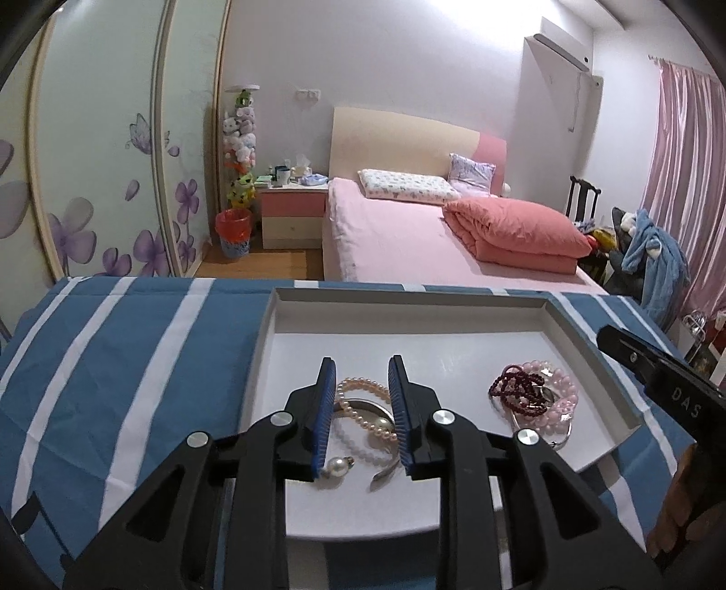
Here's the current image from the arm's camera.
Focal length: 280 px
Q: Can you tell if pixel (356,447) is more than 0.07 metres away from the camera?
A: Yes.
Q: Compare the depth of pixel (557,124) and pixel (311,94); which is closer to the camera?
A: Pixel (311,94).
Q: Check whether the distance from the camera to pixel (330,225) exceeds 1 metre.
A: Yes.
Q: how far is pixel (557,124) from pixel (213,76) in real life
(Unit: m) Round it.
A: Approximately 3.1 metres.
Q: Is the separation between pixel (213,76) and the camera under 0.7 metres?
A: No.
